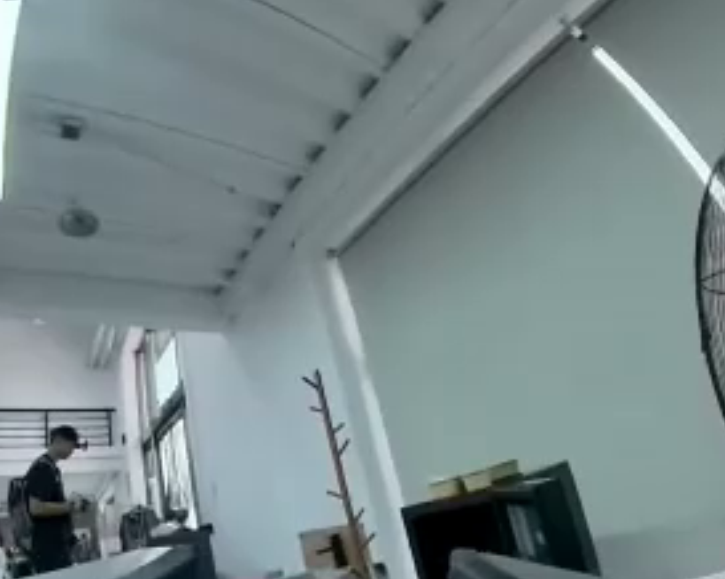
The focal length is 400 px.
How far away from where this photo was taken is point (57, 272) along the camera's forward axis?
2318 millimetres

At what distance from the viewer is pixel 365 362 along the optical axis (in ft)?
7.12

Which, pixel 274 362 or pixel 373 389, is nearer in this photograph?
pixel 373 389

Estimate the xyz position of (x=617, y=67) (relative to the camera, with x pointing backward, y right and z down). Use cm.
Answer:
(-139.5, 98.9, -88.5)

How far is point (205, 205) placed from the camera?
2.32m

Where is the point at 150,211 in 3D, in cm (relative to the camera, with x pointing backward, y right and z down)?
(-219.4, -123.4, -49.7)

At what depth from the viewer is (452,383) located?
1764mm

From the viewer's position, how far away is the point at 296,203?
242.6 cm

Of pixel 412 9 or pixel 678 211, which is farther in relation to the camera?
pixel 412 9

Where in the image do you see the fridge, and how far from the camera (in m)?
[508,521], 0.739 m

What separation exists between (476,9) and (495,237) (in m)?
0.99

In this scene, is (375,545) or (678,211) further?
(375,545)

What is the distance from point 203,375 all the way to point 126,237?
1610 mm

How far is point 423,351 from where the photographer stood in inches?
75.19

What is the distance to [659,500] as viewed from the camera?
1080 millimetres

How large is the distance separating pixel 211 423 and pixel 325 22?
304.0 centimetres

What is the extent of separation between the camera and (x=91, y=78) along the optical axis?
1450 millimetres

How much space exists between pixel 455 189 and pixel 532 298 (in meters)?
0.66
